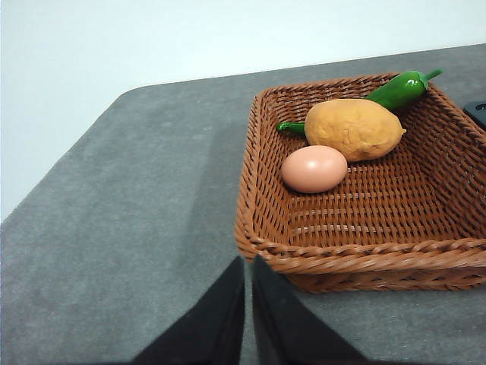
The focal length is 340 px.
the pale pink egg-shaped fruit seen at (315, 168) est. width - 6.0 centimeters.
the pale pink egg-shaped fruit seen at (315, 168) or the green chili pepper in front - The pale pink egg-shaped fruit.
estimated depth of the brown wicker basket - 24.9 centimeters.
